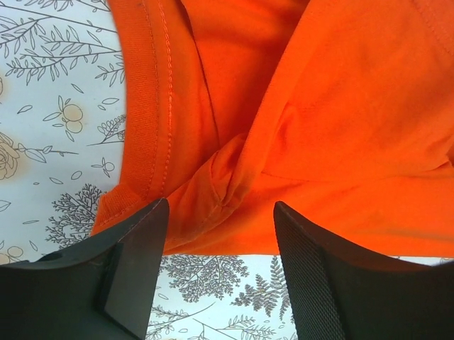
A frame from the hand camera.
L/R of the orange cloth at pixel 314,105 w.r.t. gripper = Right.
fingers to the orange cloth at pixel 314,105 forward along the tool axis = 0.061 m.
